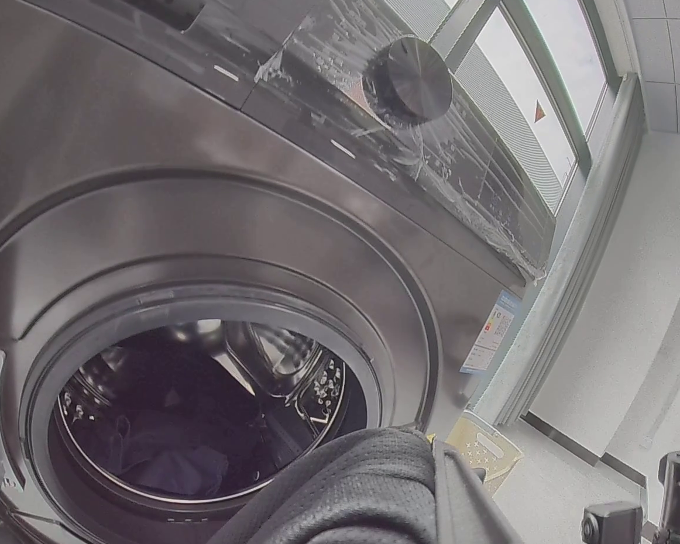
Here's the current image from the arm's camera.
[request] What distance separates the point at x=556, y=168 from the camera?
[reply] approx. 1.583m
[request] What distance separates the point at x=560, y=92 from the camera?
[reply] approx. 1.294m
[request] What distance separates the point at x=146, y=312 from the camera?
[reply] approx. 0.170m
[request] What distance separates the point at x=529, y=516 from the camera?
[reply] approx. 0.848m
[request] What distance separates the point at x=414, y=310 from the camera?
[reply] approx. 0.266m
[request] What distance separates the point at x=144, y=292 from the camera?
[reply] approx. 0.170m
